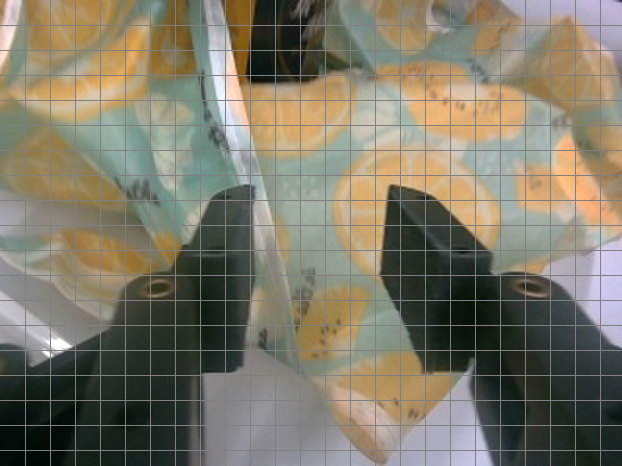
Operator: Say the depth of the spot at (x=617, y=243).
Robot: Roughly 22.5 centimetres
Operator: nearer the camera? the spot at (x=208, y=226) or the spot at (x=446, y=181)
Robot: The spot at (x=208, y=226)
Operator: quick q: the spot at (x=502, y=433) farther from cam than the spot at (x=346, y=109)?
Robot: No
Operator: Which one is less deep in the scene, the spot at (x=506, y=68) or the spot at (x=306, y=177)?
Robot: The spot at (x=306, y=177)
